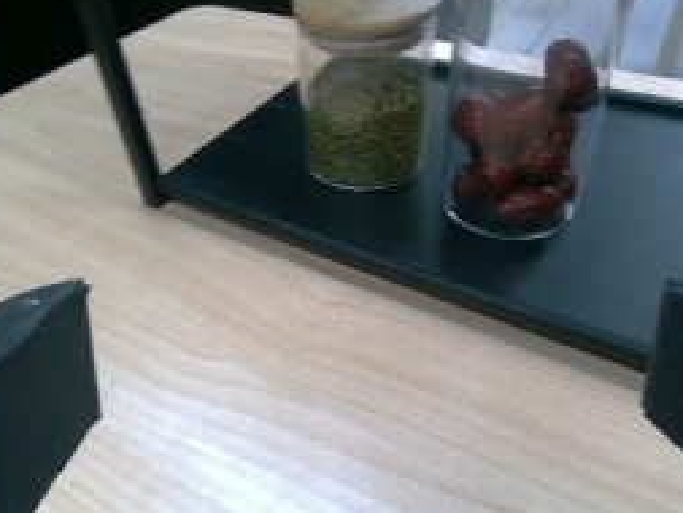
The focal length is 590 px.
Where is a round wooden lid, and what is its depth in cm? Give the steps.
Location: (357, 4)
Endpoints: (292, 4), (438, 4)
Size in pixels = 438 - 292 = 146 px
Real size ~ 6.4 cm
Distance = focal length * real size / size in pixels = 590 * 6.4 / 146 = 25.9 cm
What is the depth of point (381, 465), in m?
0.195
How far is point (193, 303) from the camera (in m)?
0.259
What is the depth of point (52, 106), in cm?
42.1
